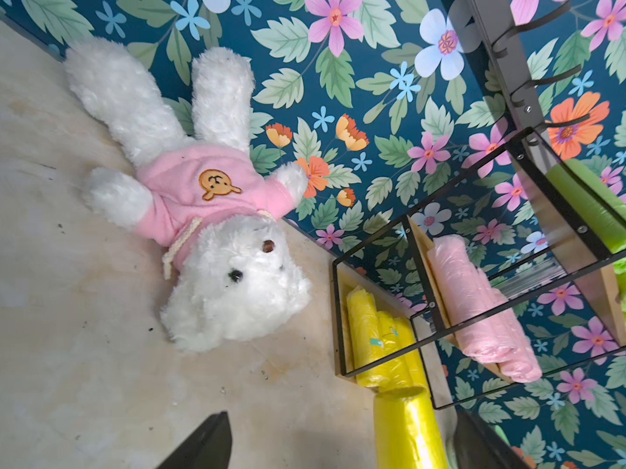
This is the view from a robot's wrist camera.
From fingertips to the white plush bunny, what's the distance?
10.2 inches
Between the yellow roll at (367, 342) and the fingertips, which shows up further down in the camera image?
the fingertips
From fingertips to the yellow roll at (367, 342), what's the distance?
14.3 inches
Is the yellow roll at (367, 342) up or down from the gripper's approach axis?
down
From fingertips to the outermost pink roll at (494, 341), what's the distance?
12.2 inches
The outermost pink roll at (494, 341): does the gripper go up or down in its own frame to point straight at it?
down
